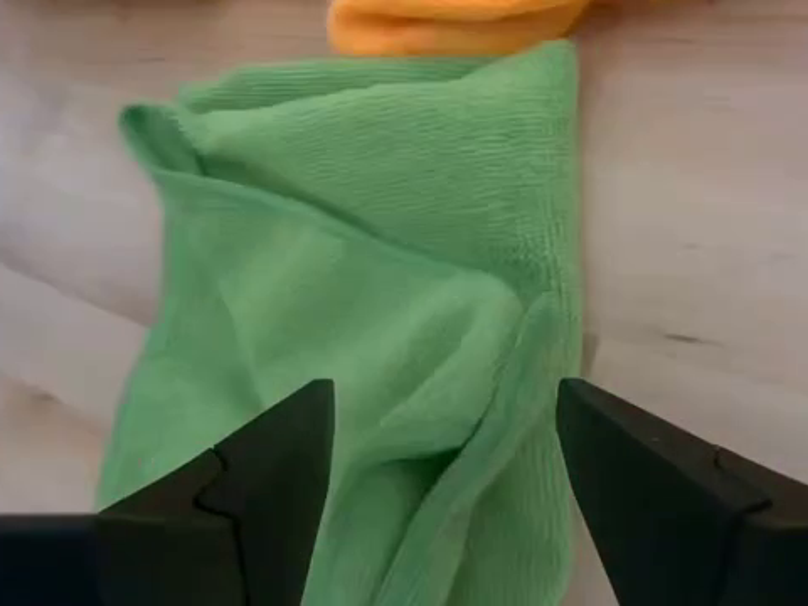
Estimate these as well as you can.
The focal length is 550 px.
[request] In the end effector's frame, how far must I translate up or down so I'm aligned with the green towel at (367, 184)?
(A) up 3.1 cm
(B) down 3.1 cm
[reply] A
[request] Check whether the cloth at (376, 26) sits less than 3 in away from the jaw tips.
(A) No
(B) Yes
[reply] A
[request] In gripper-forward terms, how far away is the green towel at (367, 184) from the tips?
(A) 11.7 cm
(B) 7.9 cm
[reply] B
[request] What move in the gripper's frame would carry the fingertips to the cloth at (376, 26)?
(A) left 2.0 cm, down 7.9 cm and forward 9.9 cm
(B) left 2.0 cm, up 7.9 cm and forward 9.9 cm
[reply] B
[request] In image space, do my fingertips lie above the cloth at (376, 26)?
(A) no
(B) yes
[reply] A
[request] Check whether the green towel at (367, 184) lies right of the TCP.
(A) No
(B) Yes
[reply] A
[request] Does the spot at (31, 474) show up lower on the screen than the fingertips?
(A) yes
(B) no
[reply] A
